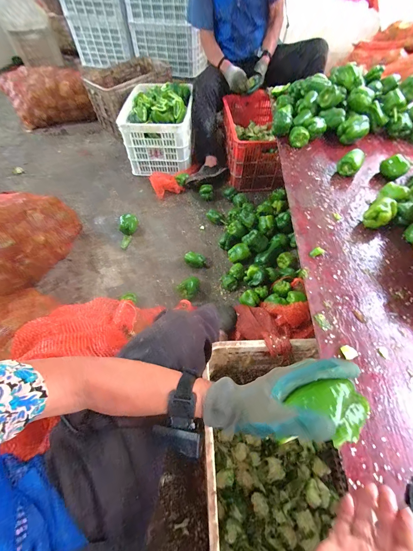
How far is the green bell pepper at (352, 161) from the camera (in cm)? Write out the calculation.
Edge pixels: (339, 175), (363, 151)
True size ≈ 11.3 cm
Size in pixels = sqrt((363 - 339)^2 + (175 - 151)^2) = 34 px
Focal length ≈ 240 px
Depth = focal length * true size / size in pixels = 240 * 11.3 / 34 = 79.8 cm
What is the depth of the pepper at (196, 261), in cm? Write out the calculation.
Edge pixels: (183, 256), (206, 264)
True size ≈ 9.9 cm
Size in pixels = sqrt((206 - 183)^2 + (264 - 256)^2) = 24 px
Depth = focal length * true size / size in pixels = 240 * 9.9 / 24 = 99.0 cm
